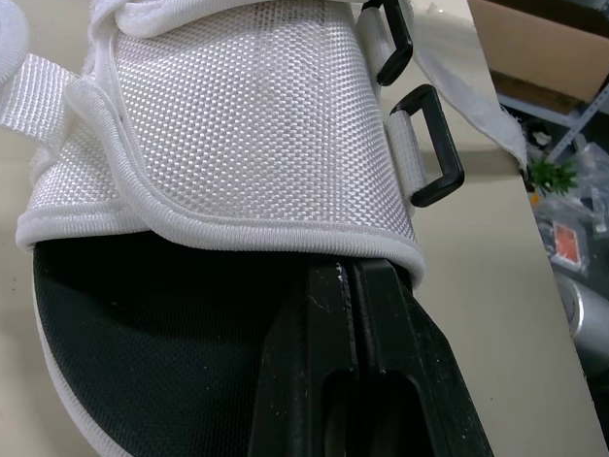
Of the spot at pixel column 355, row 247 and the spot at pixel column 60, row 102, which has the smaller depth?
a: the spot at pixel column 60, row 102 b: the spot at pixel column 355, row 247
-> b
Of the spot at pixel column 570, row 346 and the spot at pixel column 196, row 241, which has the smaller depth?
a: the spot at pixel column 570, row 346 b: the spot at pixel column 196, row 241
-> b
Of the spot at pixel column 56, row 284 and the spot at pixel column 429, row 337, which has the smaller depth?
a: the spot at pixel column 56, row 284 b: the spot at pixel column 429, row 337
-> b
